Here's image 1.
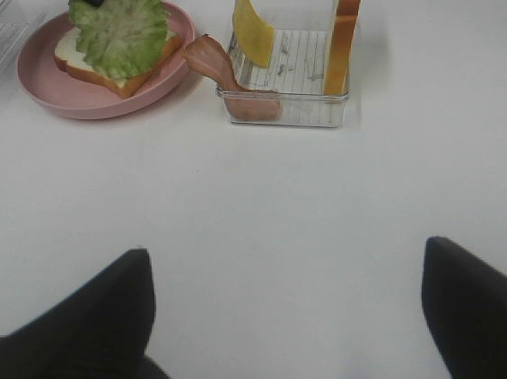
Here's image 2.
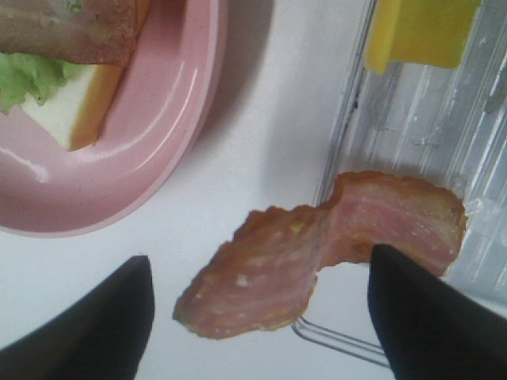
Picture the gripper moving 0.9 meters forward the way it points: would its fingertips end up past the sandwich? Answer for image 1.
Yes.

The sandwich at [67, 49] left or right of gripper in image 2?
Left.

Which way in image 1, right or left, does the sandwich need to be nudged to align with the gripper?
Right.

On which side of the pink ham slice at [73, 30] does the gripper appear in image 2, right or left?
Right.

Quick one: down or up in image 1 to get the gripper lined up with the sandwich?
Up.

